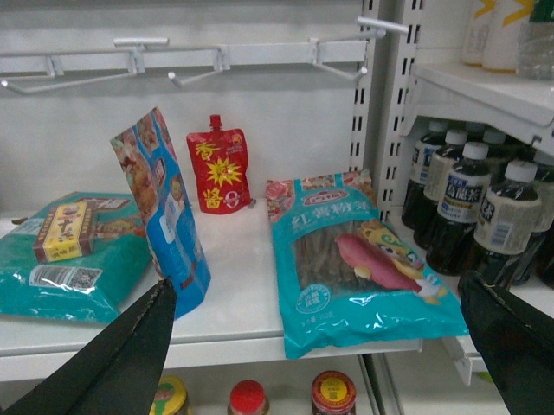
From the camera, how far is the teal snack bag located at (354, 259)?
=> 0.433 m.
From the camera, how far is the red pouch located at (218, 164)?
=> 0.602 m.
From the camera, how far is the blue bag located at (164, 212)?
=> 0.360 m.
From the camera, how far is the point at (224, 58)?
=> 0.536 m.
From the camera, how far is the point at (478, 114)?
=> 0.392 m.
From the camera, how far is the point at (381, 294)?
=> 0.386 m.
